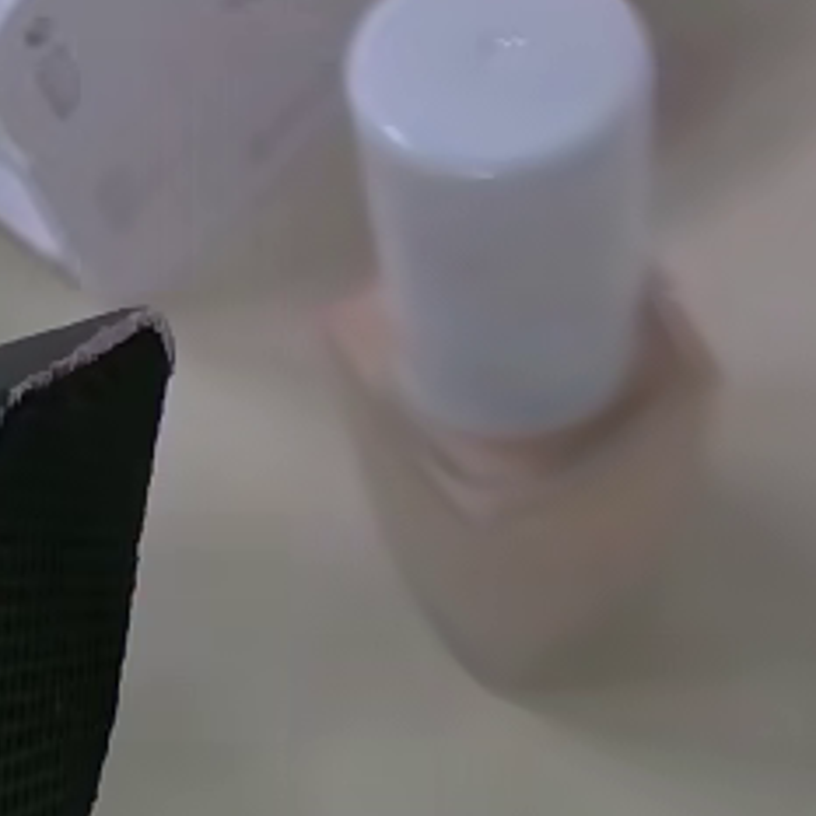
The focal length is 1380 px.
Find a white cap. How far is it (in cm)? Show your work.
Pixel: (499, 68)
Endpoints: (369, 196), (646, 196)
Span in pixels = 646 - 369 = 277 px
Actual span ≈ 2.3 cm
Depth = focal length × actual span / span in pixels = 1380 × 2.3 / 277 = 11.5 cm
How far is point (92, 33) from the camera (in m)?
0.177
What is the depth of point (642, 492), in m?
0.151
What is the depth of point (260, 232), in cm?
22.1
